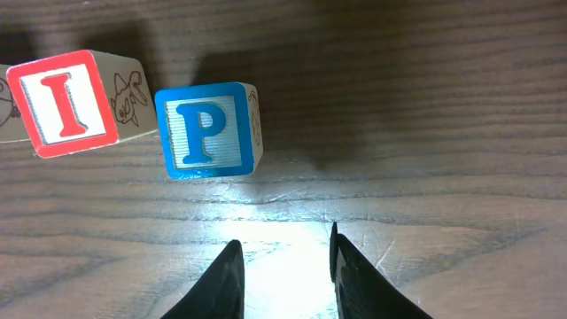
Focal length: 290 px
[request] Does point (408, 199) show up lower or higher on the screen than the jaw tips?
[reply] higher
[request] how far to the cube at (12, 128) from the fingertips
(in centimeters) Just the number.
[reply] 11.2
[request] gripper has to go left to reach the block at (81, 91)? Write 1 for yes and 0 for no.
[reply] 1
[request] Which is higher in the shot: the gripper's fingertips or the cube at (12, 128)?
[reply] the cube at (12, 128)
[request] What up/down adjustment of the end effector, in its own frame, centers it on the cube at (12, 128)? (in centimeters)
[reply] 3.6 up
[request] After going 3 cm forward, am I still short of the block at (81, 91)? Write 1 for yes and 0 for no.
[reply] 0
